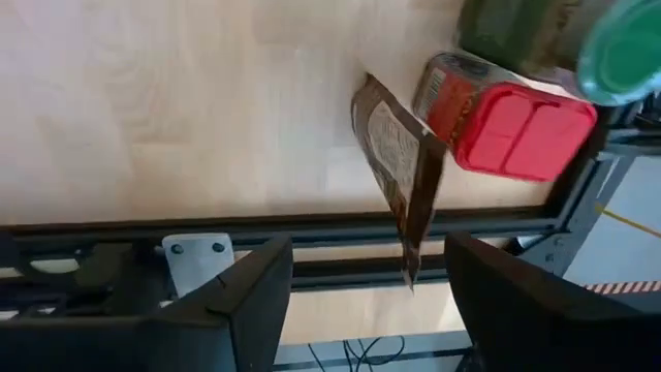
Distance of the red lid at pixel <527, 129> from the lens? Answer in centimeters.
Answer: 16.1
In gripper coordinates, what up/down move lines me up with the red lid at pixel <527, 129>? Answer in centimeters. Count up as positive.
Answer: +2.5
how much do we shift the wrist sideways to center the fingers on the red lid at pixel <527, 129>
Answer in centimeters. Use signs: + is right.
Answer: +8.4
